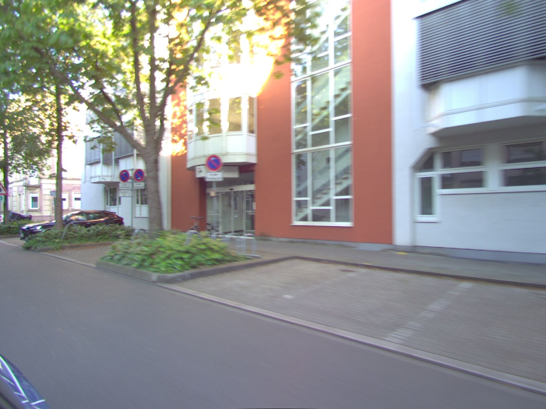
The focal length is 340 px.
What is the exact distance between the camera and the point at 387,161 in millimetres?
10872

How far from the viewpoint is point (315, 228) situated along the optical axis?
12775mm

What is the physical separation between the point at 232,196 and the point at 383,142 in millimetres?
8215

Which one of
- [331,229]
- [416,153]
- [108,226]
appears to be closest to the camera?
[416,153]

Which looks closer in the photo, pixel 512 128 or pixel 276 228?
pixel 512 128

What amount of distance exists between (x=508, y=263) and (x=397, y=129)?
4.67m

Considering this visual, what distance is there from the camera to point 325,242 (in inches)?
491

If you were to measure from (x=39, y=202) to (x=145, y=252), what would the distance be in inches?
1558

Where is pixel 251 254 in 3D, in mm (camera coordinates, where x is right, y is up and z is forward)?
(-677, -1532, 10712)

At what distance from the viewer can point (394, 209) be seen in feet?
35.3

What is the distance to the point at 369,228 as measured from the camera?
445 inches

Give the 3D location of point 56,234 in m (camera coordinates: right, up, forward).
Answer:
(-8.82, -1.19, 14.06)

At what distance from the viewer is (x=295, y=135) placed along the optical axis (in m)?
13.7

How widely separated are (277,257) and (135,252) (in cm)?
387

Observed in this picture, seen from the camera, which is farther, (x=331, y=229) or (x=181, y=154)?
(x=181, y=154)

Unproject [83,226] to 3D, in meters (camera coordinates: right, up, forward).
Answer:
(-9.14, -1.04, 16.61)

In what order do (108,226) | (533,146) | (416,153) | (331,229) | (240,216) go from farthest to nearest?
(240,216)
(108,226)
(331,229)
(416,153)
(533,146)

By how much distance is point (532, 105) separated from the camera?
24.0 feet

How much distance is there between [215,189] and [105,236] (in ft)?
18.0

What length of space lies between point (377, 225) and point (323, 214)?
11.7 feet

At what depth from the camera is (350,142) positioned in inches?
468

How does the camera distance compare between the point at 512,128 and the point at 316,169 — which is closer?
the point at 512,128

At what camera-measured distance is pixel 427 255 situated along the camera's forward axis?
9678mm
